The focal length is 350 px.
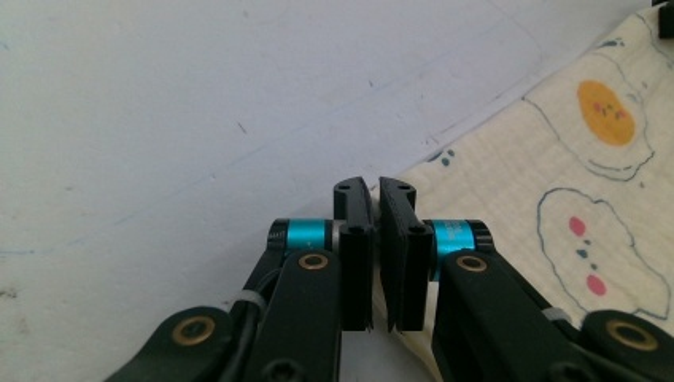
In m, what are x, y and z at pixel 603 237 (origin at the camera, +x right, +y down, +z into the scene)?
(0.129, 0.023, 0.167)

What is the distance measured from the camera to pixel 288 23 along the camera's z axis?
0.174 metres

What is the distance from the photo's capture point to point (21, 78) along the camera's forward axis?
0.127 m

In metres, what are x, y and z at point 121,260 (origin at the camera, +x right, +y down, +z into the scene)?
(-0.065, 0.021, 0.103)

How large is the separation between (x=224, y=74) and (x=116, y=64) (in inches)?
1.66

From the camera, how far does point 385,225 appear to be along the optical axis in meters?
0.095

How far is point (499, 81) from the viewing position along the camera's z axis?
187 millimetres

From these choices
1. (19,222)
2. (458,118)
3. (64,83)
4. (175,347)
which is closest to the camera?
(175,347)

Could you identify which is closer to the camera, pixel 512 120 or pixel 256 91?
pixel 256 91

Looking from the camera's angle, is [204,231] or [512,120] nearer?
[204,231]

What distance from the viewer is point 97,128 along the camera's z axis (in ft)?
0.404

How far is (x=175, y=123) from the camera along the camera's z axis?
0.131 meters

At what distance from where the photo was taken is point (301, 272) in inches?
2.74

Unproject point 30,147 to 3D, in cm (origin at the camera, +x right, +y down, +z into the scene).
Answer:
(-10.2, -1.5, 11.5)

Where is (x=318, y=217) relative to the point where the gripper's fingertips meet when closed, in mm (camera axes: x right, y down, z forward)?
(-16, 1, 2)

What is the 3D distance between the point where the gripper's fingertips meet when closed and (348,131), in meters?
0.047

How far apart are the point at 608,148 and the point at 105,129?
0.252m

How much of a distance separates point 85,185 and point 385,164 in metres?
0.107

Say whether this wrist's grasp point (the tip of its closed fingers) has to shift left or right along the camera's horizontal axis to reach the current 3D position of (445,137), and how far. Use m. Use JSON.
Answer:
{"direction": "right", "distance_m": 0.040}

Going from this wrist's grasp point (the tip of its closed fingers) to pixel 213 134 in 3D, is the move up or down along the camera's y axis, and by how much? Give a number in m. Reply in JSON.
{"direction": "up", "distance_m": 0.029}

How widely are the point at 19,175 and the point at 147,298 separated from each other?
5.9 cm

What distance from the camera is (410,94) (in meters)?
0.166

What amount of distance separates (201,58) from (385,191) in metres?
0.106

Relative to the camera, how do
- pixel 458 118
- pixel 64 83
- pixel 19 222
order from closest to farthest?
1. pixel 19 222
2. pixel 64 83
3. pixel 458 118

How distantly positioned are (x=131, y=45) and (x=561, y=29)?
0.849 ft

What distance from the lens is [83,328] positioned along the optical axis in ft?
0.304
